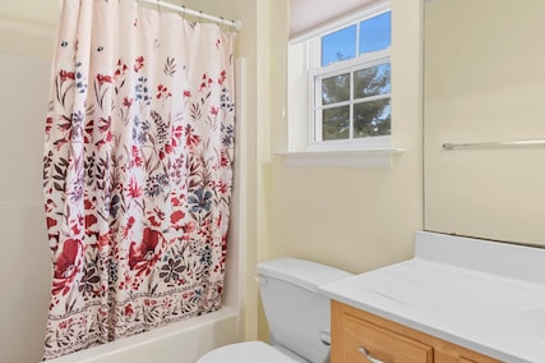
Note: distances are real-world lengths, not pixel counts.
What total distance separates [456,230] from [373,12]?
96cm

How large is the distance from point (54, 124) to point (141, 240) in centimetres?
67

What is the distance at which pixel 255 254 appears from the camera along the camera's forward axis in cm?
208

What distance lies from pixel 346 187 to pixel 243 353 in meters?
0.83

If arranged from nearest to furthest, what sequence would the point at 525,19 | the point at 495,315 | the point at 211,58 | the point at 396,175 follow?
the point at 495,315 < the point at 525,19 < the point at 396,175 < the point at 211,58

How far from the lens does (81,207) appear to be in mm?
1588

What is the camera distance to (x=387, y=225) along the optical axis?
1.56m

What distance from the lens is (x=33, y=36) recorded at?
2015 mm

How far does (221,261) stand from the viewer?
211cm

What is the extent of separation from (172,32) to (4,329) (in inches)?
72.3

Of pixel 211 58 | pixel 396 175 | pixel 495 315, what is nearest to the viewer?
pixel 495 315

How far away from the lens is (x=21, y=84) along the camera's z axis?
1.96 metres

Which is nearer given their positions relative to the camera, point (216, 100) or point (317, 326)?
point (317, 326)

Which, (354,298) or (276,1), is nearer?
(354,298)

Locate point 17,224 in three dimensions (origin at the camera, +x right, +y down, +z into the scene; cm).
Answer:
(-142, 24, 198)

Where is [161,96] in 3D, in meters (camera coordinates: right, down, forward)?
(-0.57, -0.44, 1.85)

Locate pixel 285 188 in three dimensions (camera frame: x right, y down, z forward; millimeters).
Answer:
(62, 35, 2008)

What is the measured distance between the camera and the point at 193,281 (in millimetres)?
2021

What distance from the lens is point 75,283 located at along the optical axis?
5.27ft

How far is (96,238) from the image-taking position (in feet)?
5.57

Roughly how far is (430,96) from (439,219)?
45 cm

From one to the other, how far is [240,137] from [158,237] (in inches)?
27.8

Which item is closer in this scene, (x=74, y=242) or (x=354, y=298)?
(x=354, y=298)
